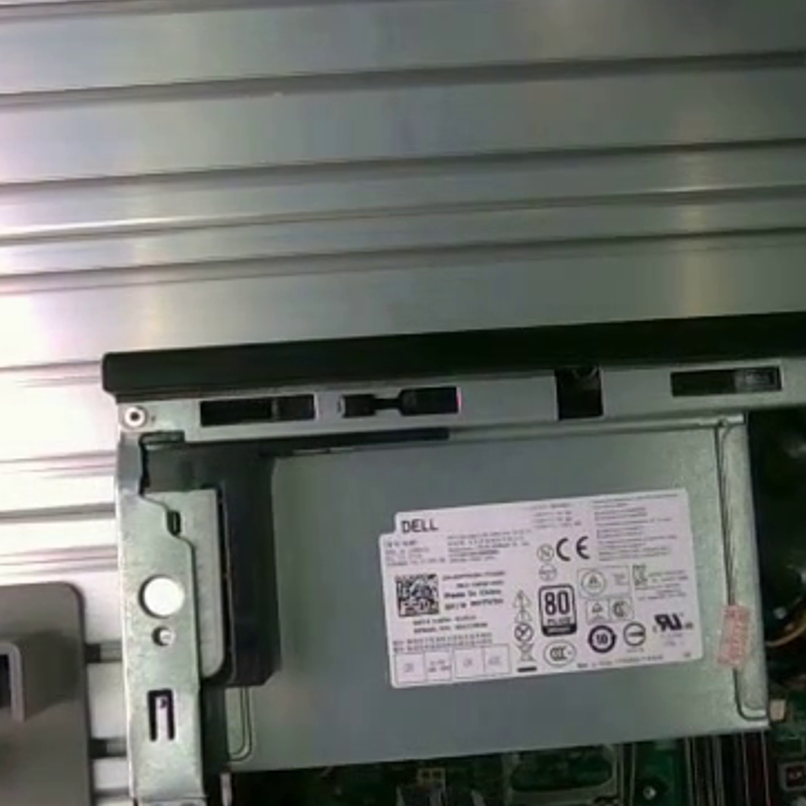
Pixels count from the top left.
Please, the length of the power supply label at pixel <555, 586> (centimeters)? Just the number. 7.7
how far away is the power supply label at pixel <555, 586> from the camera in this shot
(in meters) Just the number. 0.217
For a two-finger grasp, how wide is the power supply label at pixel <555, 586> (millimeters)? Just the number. 43
